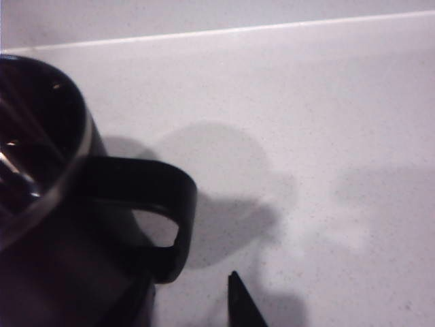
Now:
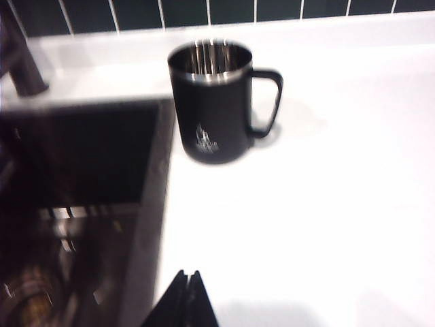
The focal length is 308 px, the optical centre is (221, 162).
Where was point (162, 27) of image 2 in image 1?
out of view
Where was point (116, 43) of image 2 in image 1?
out of view
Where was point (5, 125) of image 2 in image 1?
out of view
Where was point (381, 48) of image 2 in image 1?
[363, 15]
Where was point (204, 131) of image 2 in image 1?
out of view
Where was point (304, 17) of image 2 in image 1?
out of view
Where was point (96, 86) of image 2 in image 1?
out of view
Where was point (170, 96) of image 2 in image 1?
out of view
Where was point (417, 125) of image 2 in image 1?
out of view
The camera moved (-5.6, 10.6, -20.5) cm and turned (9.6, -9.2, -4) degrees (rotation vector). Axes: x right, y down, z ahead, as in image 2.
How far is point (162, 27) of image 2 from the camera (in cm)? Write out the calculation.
Match in image 1: out of view, so can't triangulate
Estimated depth ≈ 52.0 cm
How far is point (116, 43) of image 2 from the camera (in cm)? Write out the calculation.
Match in image 1: out of view, so can't triangulate
Estimated depth ≈ 52.1 cm
